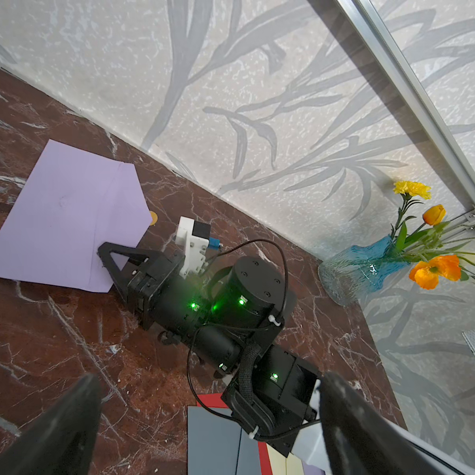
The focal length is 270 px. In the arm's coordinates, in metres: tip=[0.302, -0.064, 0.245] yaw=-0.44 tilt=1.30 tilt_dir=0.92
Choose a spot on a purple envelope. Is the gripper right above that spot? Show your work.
Purple envelope: pixel (80, 206)
Going straight down, the gripper lands at: (45, 456)
Error right in the picture ~ -0.058 m (measured in the arm's xy plane; from this camera angle, the point appears right of the landing spot)
Error up in the picture ~ 0.261 m
Picture right, in the arm's axes = (cos(yaw), sin(yaw)) = (cos(-0.44), sin(-0.44)) = (0.905, -0.426)
Picture up, in the arm's axes = (-sin(yaw), cos(yaw)) = (0.426, 0.905)
Move = error right * picture right + error up * picture up = -0.058 * (0.905, -0.426) + 0.261 * (0.426, 0.905) = (0.059, 0.261) m
Goal = tip + move = (0.302, -0.064) + (0.059, 0.261) = (0.361, 0.197) m
Length of the move = sqrt(0.059**2 + 0.261**2) = 0.268 m
Lined up (within 0.02 m)? 0.268 >= 0.02, so no
